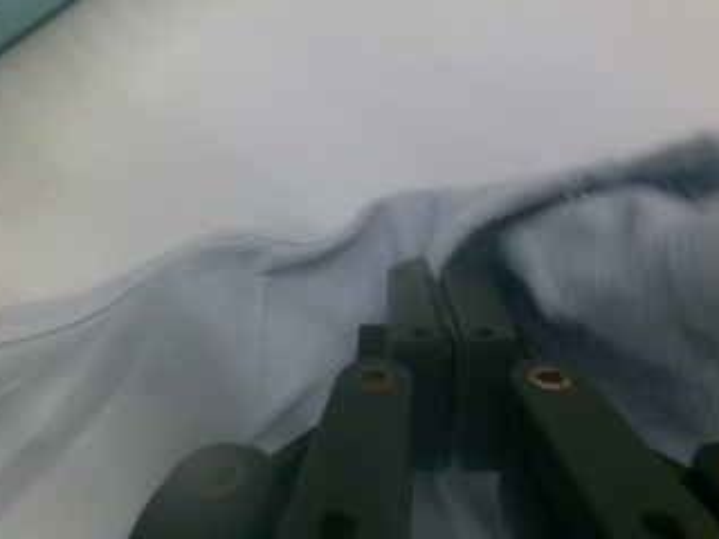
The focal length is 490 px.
[request] Which one is more in the foreground, the spot at pixel (331,362) or the spot at pixel (261,183)?
[reply] The closer one is the spot at pixel (331,362).
[request] the spot at pixel (180,205) further from lens than the garment seen at (192,337)
(yes/no)
[reply] yes
[request] In this picture, how far from the camera is the spot at pixel (106,111)? A rough figure will do.
[reply] Its depth is about 194 millimetres.
